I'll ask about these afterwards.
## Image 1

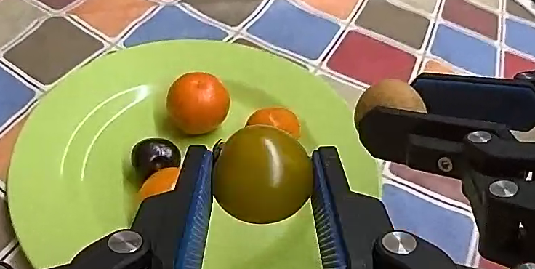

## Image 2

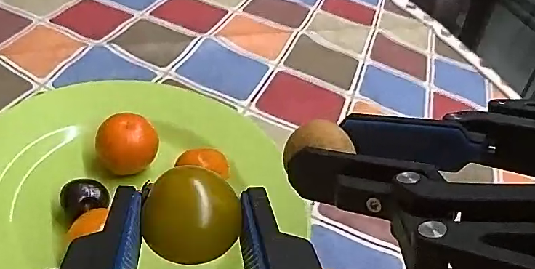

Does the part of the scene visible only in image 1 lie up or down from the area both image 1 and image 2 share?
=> down
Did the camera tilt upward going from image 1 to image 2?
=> yes
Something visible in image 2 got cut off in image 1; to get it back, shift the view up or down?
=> up
